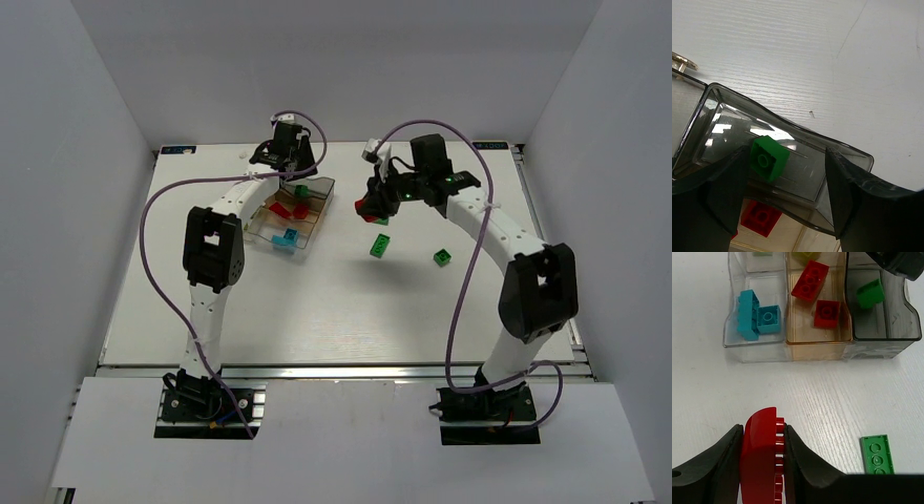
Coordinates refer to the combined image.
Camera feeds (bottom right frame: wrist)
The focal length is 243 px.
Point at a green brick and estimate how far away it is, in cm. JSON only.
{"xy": [870, 294], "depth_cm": 33.3}
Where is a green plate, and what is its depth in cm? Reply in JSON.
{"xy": [878, 454], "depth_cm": 31.1}
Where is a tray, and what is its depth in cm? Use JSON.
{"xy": [817, 350], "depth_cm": 31.4}
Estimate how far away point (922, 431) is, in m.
0.317
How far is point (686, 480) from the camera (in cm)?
6.7
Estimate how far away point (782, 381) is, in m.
0.351
